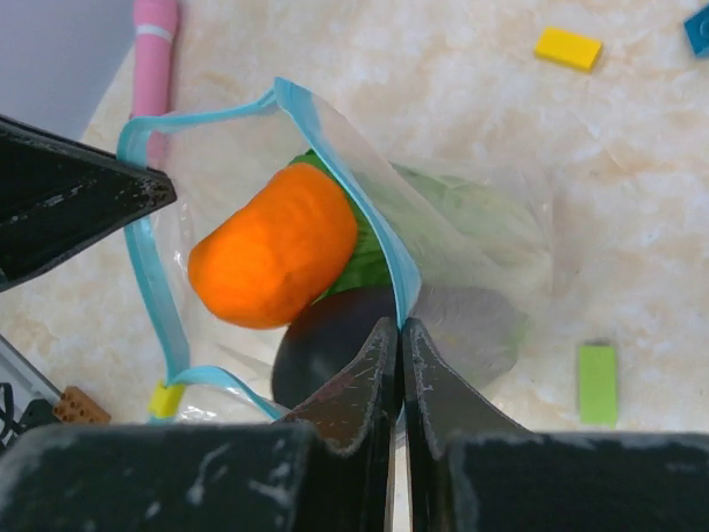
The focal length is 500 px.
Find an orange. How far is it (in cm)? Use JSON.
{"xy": [269, 259], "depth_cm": 20.7}
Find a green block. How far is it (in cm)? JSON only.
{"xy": [598, 357], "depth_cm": 36.2}
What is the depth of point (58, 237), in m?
0.211
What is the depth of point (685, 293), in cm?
36.6
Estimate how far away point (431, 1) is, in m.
0.476
